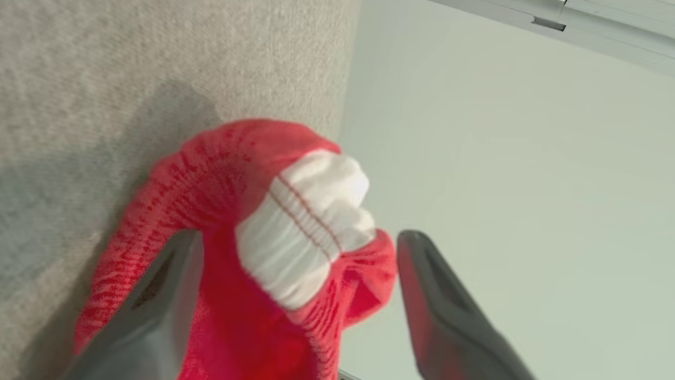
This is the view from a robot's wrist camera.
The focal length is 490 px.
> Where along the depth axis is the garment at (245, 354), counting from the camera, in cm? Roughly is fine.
14 cm
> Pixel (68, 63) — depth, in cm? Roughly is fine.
9 cm
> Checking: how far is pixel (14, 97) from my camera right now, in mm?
77 mm
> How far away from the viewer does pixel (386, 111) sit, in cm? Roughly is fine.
72 cm
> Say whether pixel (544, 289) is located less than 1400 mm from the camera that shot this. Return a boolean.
true
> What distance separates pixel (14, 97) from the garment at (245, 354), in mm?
90 mm
